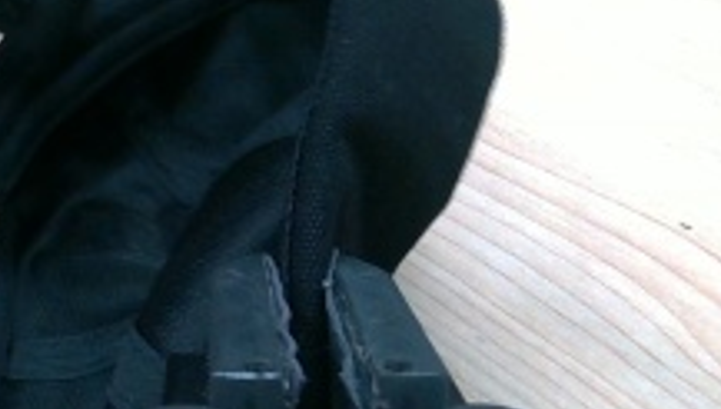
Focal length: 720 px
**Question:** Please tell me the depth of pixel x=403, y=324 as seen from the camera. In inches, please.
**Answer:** I'd estimate 3 in.

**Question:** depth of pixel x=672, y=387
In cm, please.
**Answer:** Roughly 19 cm from the viewpoint.

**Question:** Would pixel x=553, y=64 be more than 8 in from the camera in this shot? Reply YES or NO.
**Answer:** YES

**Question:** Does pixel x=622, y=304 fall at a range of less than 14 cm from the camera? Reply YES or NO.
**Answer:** NO

